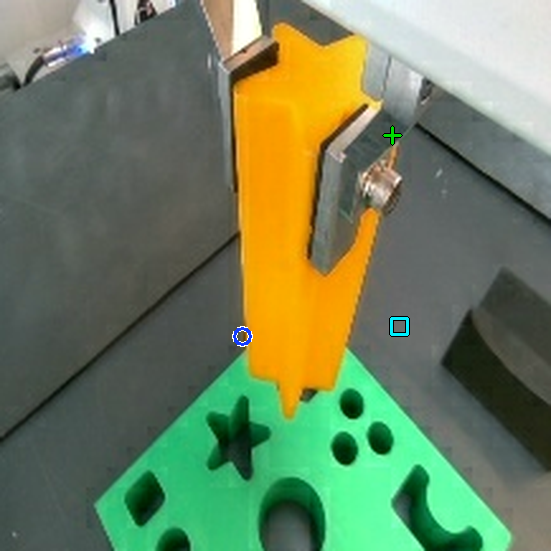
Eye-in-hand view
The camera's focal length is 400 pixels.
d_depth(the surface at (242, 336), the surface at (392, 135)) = 13.1 in
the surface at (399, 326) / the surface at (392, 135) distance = 14.4 in
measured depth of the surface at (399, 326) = 17.8 in
